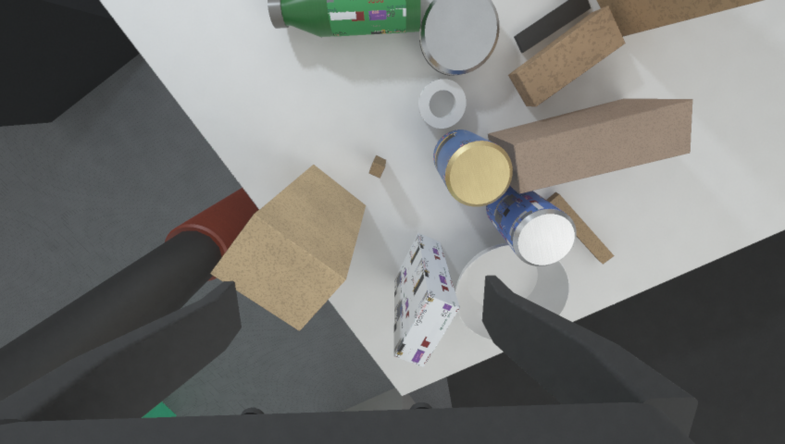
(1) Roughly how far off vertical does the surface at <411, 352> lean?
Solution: 90°
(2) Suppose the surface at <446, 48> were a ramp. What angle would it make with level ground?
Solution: 0°
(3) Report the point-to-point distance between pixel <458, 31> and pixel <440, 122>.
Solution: 10cm
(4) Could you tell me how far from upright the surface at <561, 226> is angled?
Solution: 90°
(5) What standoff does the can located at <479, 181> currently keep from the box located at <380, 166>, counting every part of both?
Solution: 6cm
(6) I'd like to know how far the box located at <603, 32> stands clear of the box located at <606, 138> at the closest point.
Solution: 2cm
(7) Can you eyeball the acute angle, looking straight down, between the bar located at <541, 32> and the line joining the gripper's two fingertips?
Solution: 32°
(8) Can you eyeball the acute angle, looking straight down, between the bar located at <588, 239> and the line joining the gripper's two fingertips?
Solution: 45°
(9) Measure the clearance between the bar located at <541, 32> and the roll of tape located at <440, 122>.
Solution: 8cm
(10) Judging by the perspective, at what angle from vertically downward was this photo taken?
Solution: 21°
